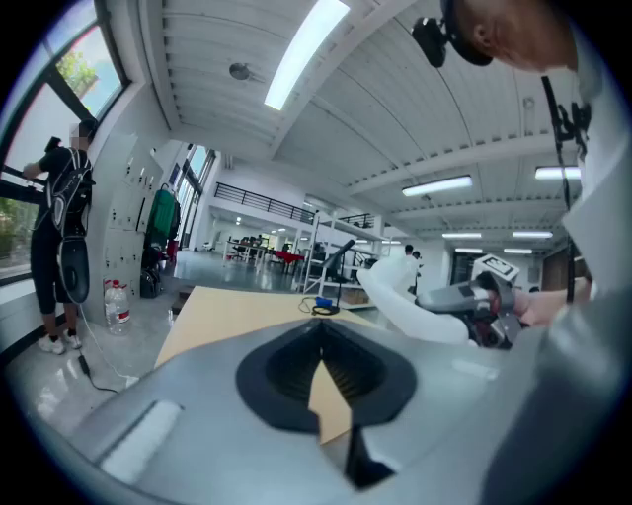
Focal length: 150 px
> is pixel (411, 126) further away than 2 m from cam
no
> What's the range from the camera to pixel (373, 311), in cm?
Approximately 265 cm.
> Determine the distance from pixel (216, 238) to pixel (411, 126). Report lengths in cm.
614 cm or so.
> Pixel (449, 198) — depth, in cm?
About 205 cm from the camera.
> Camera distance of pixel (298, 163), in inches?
Maybe 85 in.
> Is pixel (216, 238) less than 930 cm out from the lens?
yes
